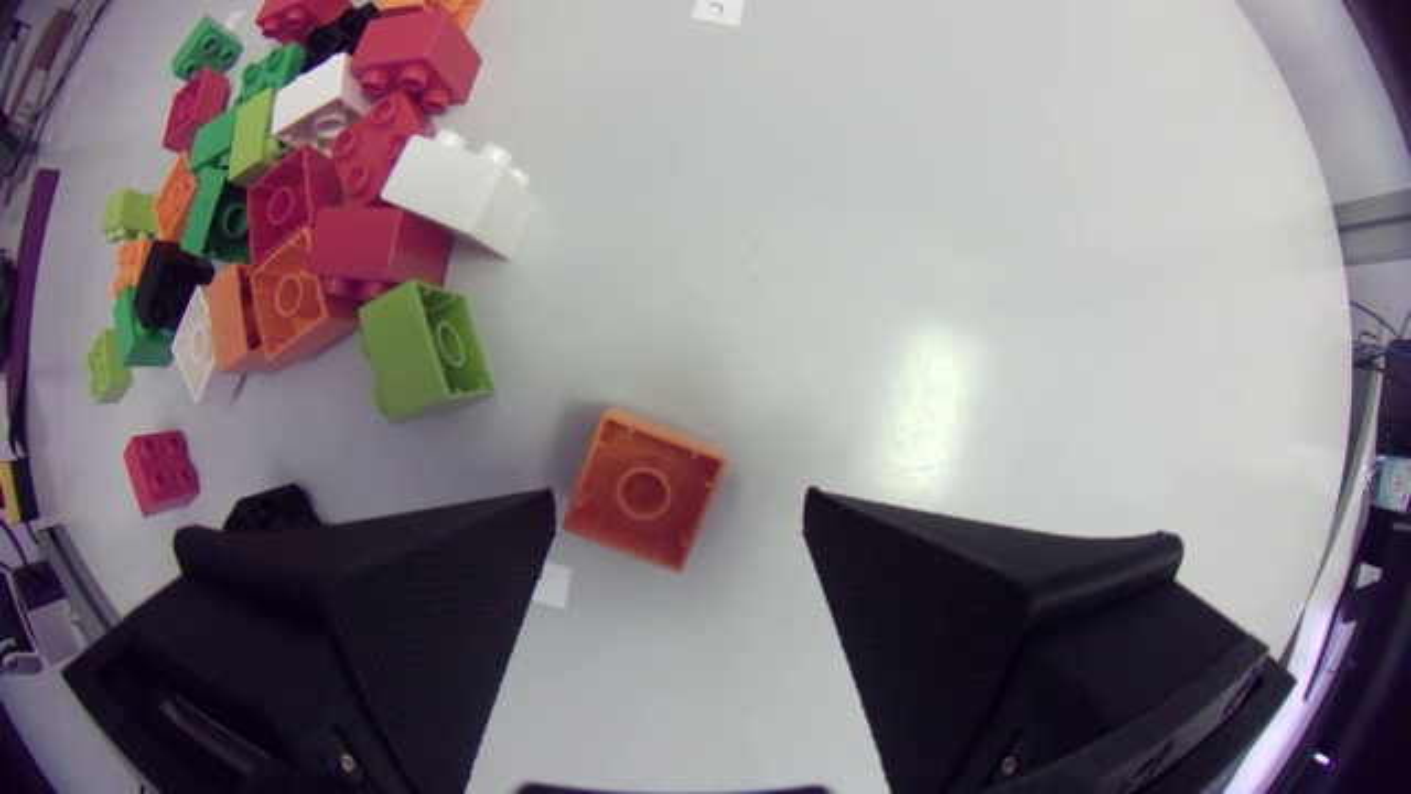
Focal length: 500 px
What would you say the width of the orange brick is?
Answer: 3.2cm.
Looking at this photo, what's the depth of the orange brick?
Answer: 12.0cm.
